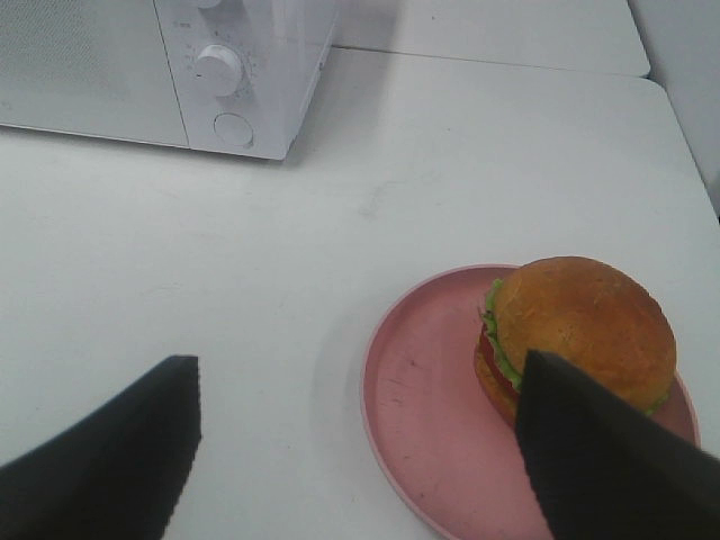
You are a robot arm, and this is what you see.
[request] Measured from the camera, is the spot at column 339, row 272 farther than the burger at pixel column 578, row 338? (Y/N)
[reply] Y.
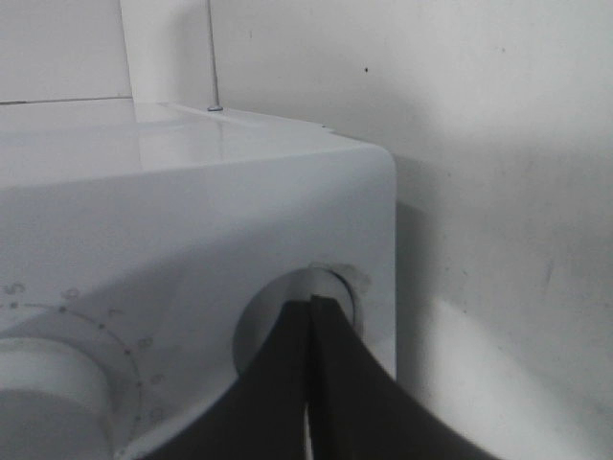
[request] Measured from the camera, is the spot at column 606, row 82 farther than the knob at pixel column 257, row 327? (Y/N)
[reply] N.
